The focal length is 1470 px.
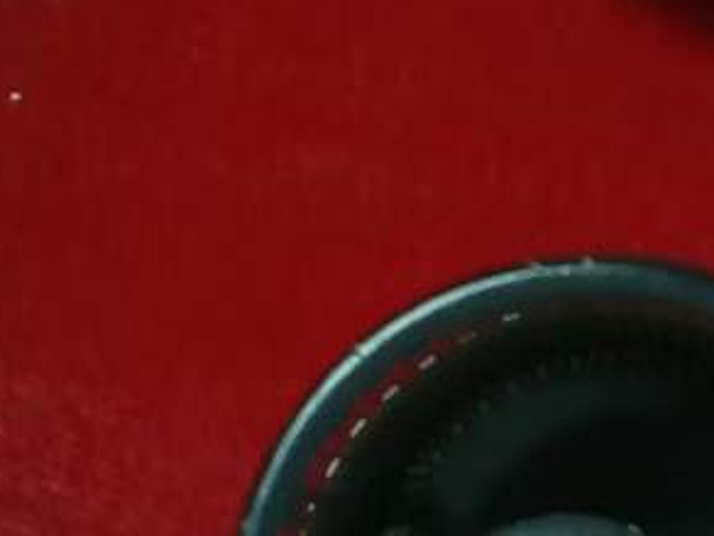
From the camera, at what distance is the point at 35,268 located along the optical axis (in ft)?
0.947

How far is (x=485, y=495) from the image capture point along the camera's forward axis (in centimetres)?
25.6

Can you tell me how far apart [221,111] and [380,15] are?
35 millimetres

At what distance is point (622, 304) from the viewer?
177 mm

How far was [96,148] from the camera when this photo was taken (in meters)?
0.289

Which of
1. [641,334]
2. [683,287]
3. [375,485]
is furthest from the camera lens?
[375,485]

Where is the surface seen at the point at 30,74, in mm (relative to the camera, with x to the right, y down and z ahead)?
(-62, -37, 294)

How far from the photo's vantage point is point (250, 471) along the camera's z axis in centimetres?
27.5

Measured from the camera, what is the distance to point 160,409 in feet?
0.918

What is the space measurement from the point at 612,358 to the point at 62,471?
0.106 m

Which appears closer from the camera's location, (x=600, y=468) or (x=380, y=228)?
(x=600, y=468)

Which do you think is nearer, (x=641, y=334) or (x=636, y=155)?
(x=641, y=334)

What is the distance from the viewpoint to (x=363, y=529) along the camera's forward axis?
22.9 centimetres

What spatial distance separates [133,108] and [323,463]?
12.2 cm

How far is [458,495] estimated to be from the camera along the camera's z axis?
257 mm

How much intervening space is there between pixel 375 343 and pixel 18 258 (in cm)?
12.8

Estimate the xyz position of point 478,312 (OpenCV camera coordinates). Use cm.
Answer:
(1.5, 0.5, 17.9)
